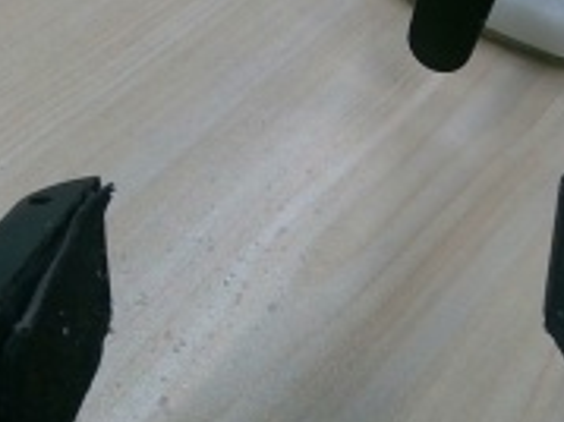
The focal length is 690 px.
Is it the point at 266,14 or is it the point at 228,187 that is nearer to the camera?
the point at 228,187

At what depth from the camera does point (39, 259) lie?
0.076m

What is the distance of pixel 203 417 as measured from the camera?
0.134 metres

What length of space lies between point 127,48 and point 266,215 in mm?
65

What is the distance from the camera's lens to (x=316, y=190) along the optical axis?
0.162m

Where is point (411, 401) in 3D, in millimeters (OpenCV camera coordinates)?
(25, 37, 137)

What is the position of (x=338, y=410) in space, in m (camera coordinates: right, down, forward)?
(0.011, 0.039, 0.135)

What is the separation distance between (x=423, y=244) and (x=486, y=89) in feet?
0.171

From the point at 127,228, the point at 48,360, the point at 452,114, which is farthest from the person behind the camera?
the point at 452,114

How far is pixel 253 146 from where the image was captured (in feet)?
0.552

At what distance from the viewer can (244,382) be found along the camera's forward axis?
5.42 inches

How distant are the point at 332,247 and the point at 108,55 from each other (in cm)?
8.2

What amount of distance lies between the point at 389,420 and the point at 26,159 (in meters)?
0.102

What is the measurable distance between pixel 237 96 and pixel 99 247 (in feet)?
0.301

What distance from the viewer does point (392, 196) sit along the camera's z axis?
162 millimetres

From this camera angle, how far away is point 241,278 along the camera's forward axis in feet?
0.491

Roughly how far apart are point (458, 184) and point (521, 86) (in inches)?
1.53

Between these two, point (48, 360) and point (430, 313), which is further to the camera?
point (430, 313)

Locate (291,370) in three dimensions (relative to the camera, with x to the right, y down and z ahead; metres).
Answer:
(0.002, 0.032, 0.139)

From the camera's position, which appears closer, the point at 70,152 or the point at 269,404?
the point at 269,404

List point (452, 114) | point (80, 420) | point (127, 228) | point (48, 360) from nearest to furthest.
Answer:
point (48, 360) < point (80, 420) < point (127, 228) < point (452, 114)

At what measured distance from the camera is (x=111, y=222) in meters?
0.156

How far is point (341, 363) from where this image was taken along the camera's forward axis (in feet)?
0.461
